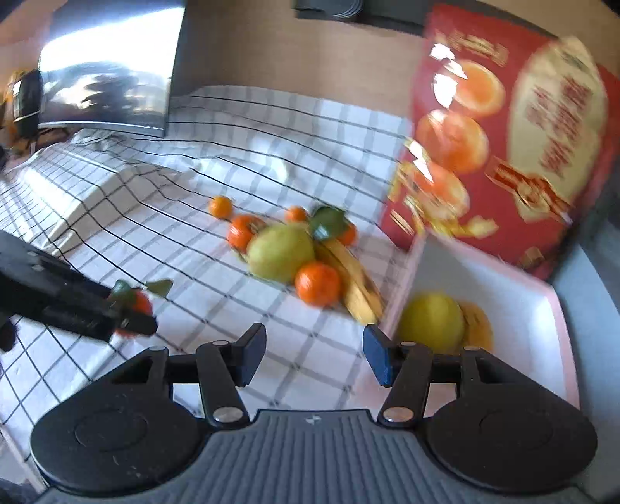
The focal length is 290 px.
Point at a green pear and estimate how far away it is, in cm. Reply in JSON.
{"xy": [281, 249], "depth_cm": 27.7}
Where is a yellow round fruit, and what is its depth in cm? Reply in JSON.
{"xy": [431, 321], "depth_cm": 22.2}
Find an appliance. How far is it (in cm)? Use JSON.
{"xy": [106, 62], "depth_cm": 36.9}
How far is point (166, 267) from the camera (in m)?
0.30
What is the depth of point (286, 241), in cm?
28.1
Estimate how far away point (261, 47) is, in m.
0.40
